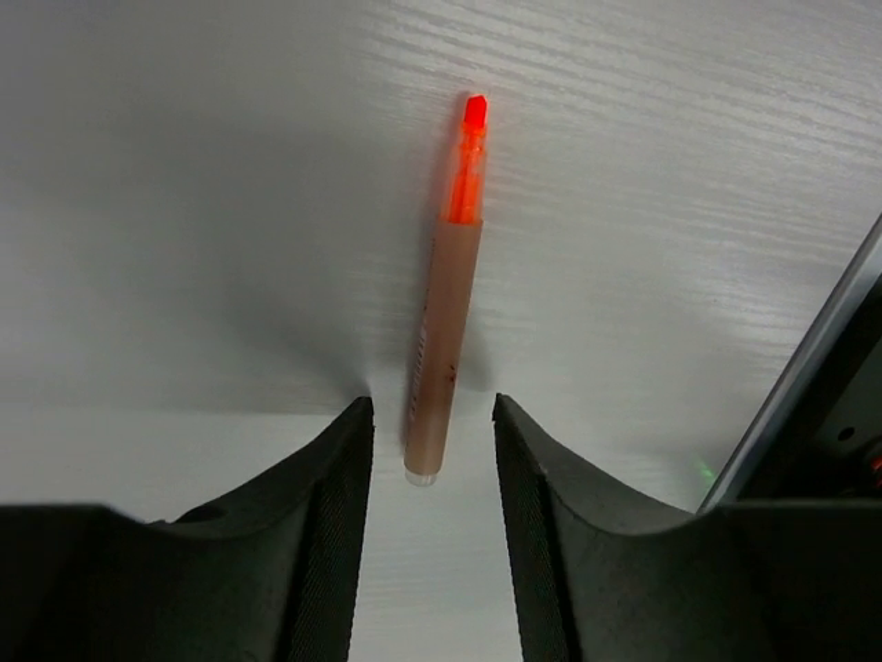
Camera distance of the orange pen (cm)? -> approx. 12.3 cm
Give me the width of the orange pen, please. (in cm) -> approx. 1.0 cm
